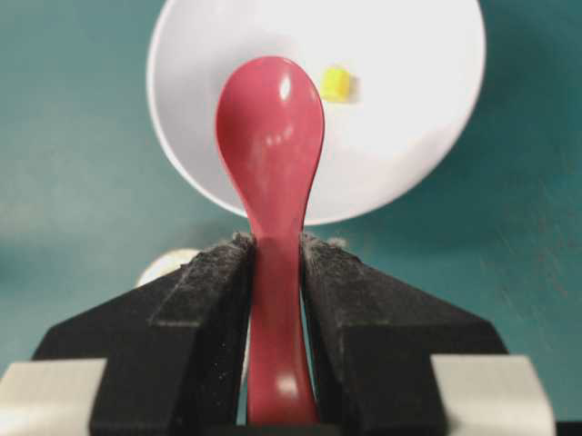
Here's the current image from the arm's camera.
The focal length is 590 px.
> What's the depth to the block @ (335, 84)?
roughly 11.8 inches
> To pick up the block @ (335, 84), how wide is it across?
roughly 0.6 inches
> Could you tell me how far apart the block @ (335, 84) and the bowl @ (410, 136) really are?
roughly 1.9 inches
